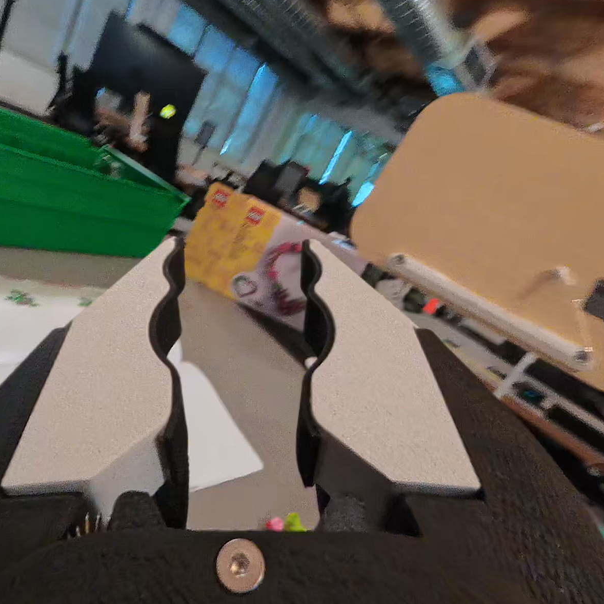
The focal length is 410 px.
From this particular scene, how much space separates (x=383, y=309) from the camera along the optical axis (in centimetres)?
10.4

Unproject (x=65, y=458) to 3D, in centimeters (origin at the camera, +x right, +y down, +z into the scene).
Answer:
(-3.8, 2.5, 6.3)

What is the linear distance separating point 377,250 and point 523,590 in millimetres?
458

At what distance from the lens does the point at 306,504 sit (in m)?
0.30

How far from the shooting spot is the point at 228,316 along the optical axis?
0.53m

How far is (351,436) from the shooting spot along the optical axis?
0.07m

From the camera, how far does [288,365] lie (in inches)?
19.42

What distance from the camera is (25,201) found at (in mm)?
369

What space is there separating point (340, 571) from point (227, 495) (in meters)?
0.24

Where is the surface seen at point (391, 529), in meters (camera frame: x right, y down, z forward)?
(0.013, 0.036, 0.071)

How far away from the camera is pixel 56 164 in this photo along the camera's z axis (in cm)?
37.3

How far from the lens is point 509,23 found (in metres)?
4.51

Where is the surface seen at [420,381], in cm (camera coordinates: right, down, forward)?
(2.2, 1.5, 8.5)

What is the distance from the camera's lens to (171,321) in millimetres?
101
